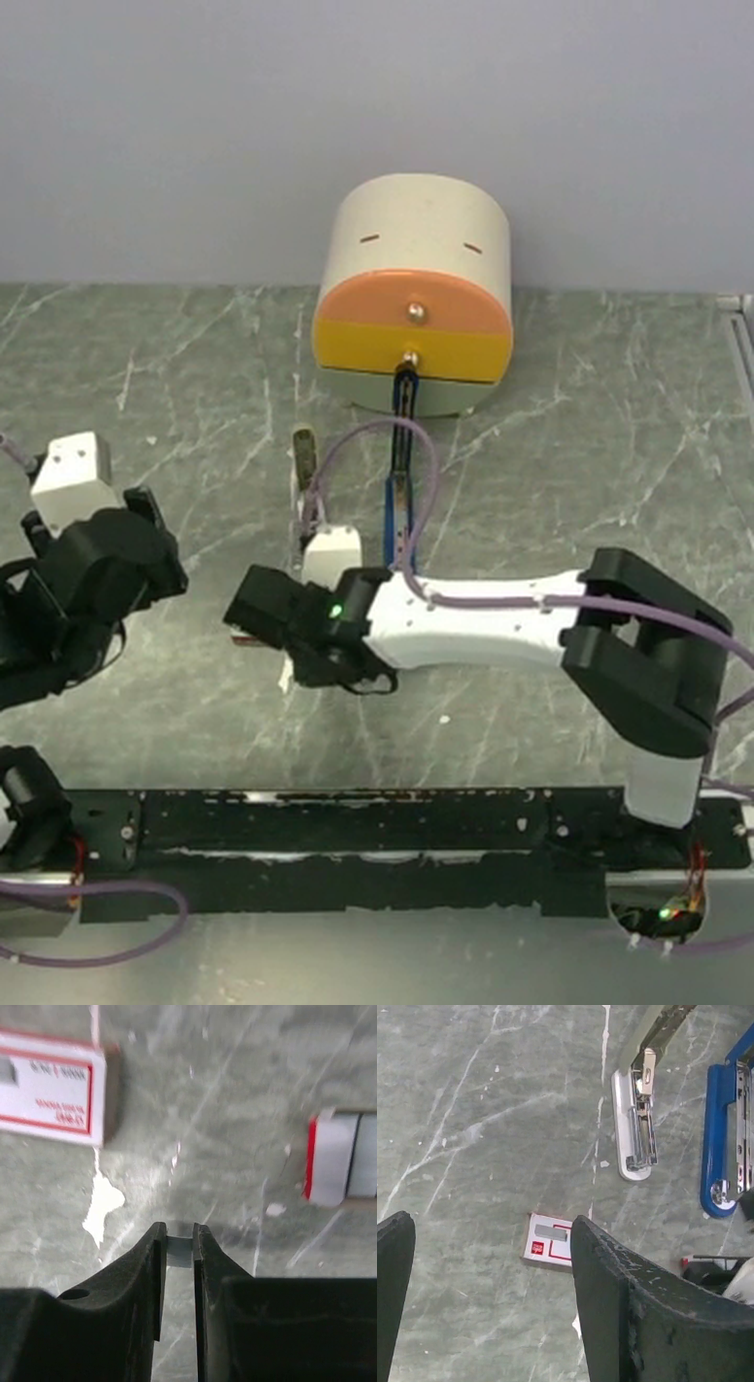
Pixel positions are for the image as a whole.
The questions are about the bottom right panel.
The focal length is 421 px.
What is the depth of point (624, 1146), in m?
0.38
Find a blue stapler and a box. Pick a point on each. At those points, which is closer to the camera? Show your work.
Blue stapler: at (730, 1123), depth ≈ 39.4 cm
Box: at (551, 1241), depth ≈ 34.3 cm
Comparison: 34.3 < 39.4
Closer to the camera: box
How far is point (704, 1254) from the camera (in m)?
0.39
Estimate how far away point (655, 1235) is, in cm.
38.2
